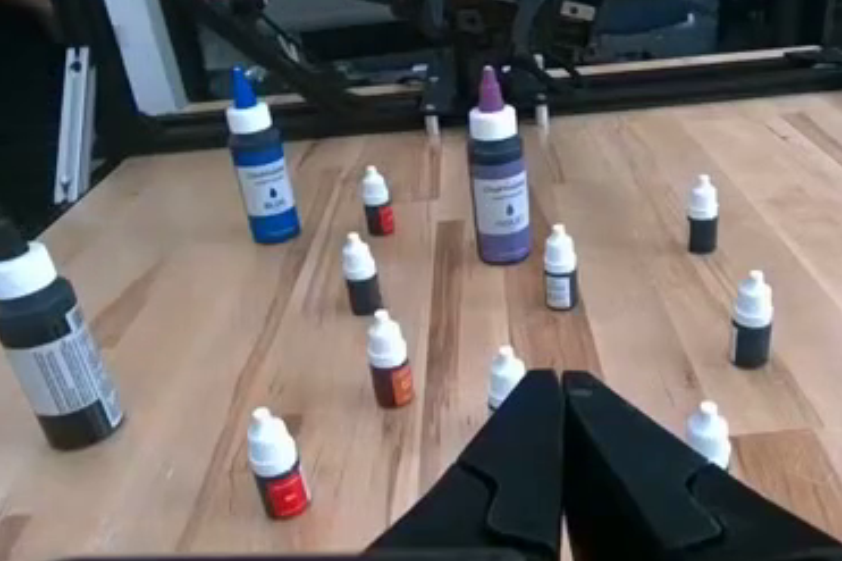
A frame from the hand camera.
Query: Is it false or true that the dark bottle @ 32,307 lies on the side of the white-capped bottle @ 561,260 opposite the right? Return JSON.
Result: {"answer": "true"}
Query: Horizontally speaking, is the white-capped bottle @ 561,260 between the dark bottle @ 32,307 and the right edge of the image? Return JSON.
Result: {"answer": "yes"}
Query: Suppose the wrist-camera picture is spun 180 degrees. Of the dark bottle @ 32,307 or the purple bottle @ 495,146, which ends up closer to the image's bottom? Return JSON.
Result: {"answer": "the purple bottle"}
